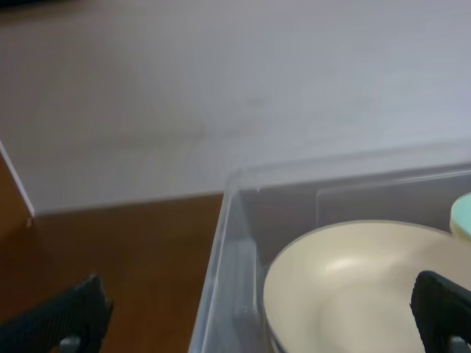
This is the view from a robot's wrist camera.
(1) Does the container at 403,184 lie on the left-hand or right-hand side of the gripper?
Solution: right
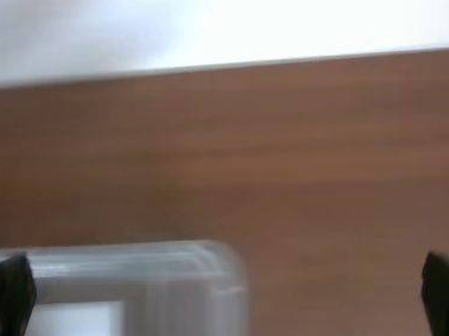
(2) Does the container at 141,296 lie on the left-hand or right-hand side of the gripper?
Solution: left
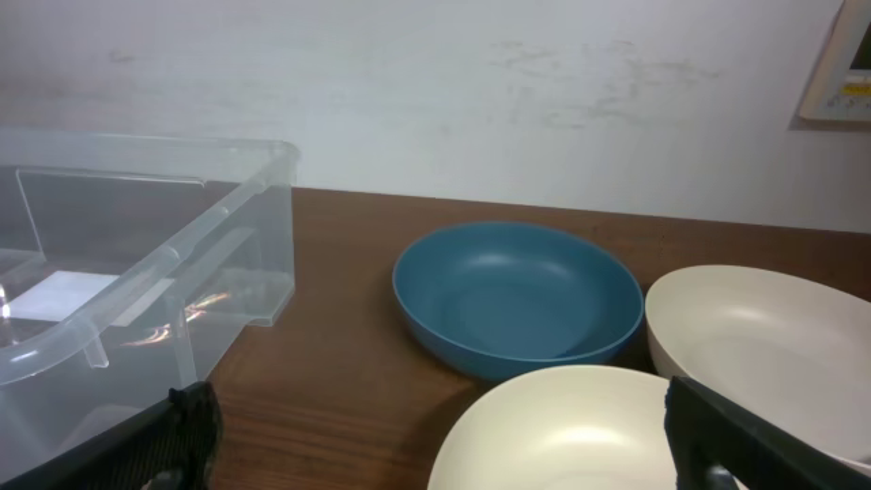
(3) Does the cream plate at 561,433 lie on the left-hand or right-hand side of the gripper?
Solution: right
